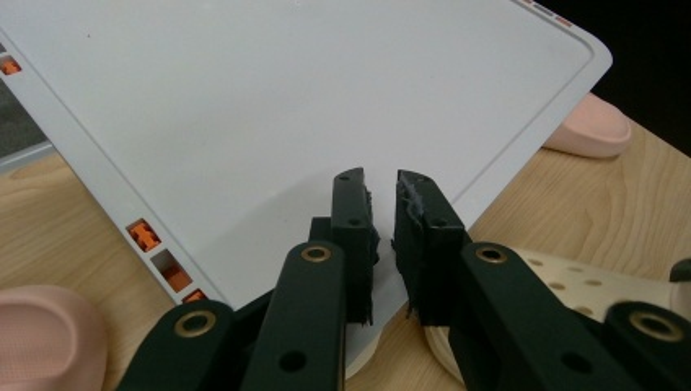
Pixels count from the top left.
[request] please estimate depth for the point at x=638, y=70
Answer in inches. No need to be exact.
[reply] 23
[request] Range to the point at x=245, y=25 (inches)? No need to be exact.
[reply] 6
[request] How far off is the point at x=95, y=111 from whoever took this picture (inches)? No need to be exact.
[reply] 5
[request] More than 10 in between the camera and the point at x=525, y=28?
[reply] no
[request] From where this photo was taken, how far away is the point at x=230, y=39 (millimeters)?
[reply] 141
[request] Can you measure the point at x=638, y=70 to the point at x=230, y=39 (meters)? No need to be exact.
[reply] 0.70
